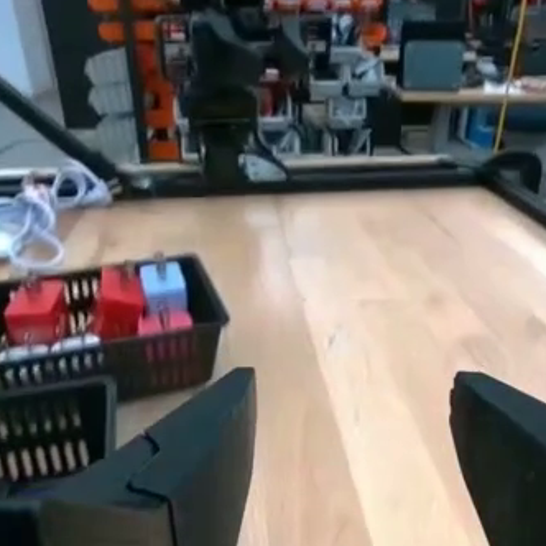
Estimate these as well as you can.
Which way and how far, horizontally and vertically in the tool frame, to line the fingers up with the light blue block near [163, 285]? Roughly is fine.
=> Left: 0.10 meters, down: 0.06 meters
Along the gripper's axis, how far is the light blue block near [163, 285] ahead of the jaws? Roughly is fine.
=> 0.24 meters
